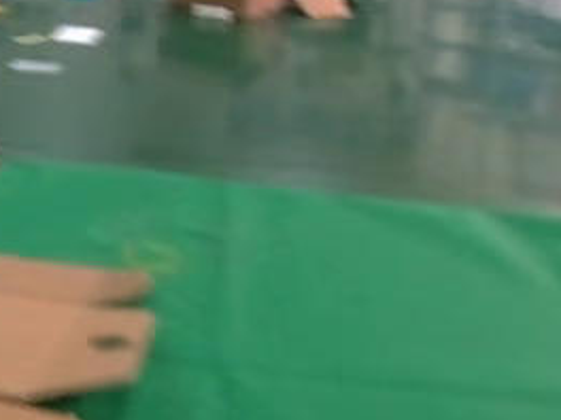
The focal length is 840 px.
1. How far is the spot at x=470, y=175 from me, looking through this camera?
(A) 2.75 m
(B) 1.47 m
A
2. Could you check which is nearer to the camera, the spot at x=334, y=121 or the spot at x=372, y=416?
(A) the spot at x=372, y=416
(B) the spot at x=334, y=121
A
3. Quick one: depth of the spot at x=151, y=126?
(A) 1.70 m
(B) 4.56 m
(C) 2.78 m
C
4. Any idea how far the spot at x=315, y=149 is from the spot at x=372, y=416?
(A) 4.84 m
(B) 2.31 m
B
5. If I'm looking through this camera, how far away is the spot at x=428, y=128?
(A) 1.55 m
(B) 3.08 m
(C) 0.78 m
B
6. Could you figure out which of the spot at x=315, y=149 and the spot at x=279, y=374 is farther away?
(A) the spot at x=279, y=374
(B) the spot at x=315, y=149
B
